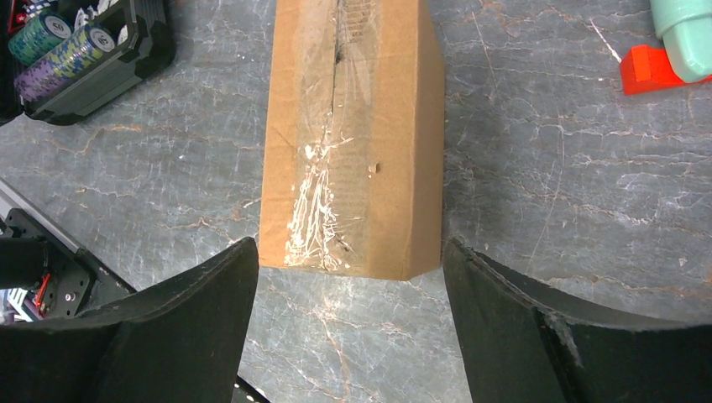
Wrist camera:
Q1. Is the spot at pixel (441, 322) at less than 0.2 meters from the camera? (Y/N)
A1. N

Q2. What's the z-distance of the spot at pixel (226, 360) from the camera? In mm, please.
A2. Looks like 110 millimeters.

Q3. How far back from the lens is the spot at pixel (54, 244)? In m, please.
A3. Looks like 0.456 meters.

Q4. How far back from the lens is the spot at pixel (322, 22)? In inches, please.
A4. Depth: 8.7 inches.

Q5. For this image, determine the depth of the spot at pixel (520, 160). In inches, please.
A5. Roughly 11.2 inches.

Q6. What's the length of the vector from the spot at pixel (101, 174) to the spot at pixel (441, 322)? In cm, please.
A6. About 44.7 centimeters, straight-line.

